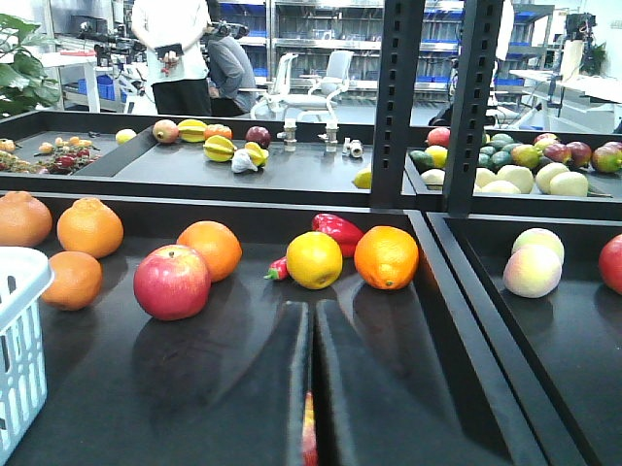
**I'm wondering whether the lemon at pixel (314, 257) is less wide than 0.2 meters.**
yes

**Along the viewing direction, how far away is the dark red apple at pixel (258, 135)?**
approximately 1.464 meters

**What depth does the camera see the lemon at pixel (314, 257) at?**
approximately 0.676 meters

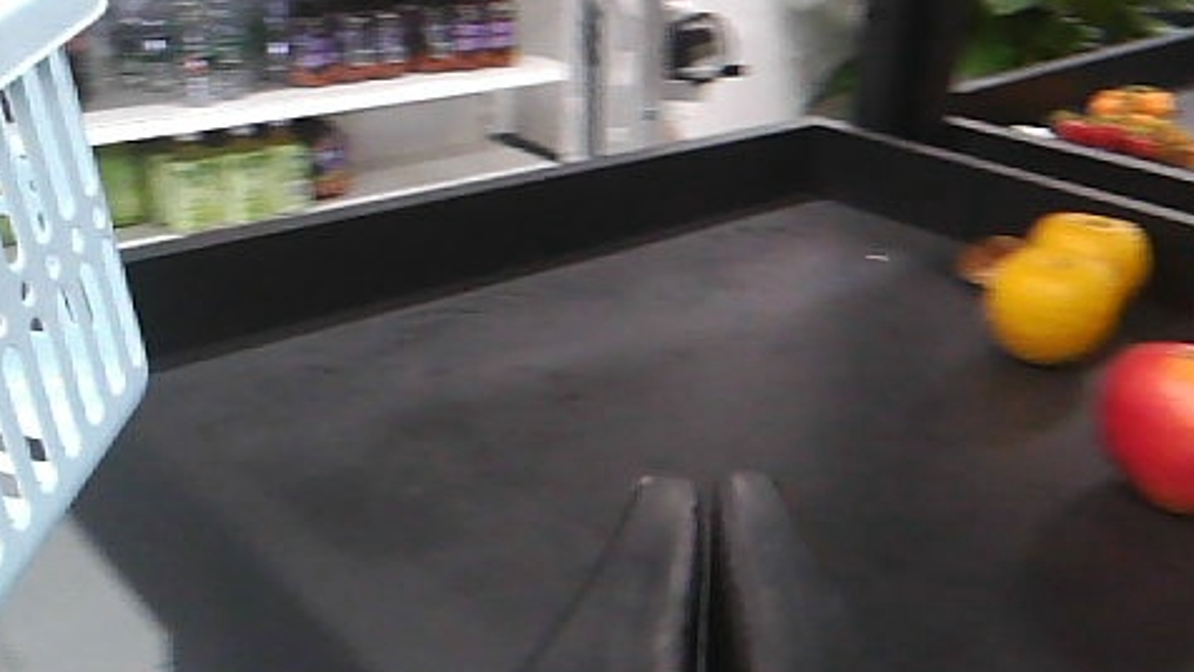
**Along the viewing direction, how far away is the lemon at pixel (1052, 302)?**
approximately 0.833 meters

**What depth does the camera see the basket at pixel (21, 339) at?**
approximately 0.344 meters

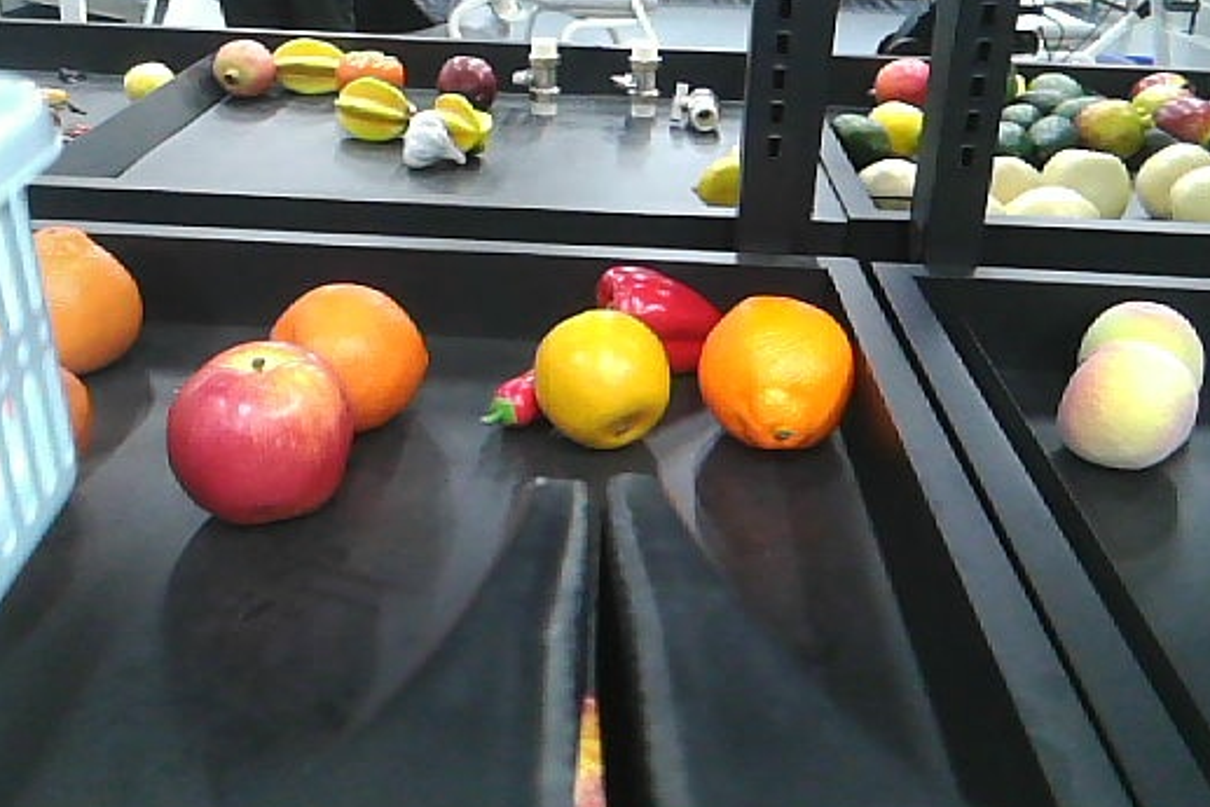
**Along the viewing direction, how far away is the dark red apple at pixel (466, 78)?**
approximately 1.460 meters

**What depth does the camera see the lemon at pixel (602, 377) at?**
approximately 0.674 meters

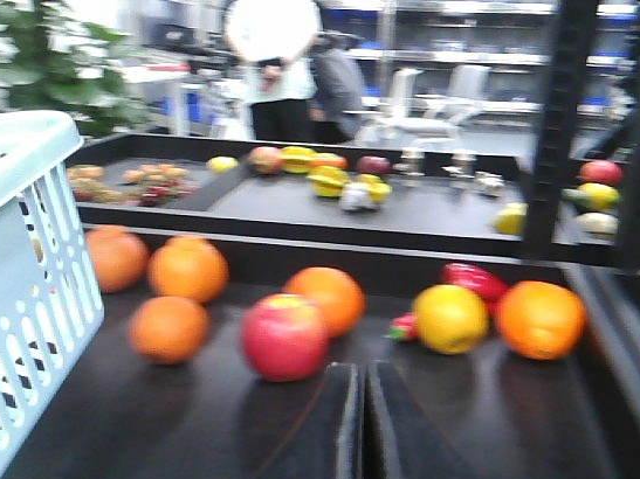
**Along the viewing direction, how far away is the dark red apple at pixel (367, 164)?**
approximately 1.478 meters

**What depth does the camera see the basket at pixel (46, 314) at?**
approximately 0.362 meters

